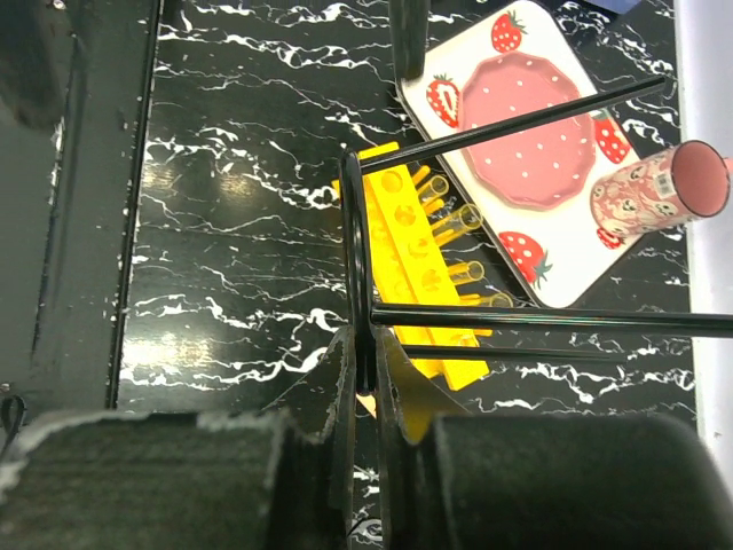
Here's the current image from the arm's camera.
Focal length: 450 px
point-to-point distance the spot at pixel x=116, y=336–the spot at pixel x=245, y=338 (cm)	11.4
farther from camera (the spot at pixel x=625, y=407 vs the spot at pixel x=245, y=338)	spot at pixel x=625, y=407
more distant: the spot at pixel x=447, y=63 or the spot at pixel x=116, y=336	spot at pixel x=447, y=63
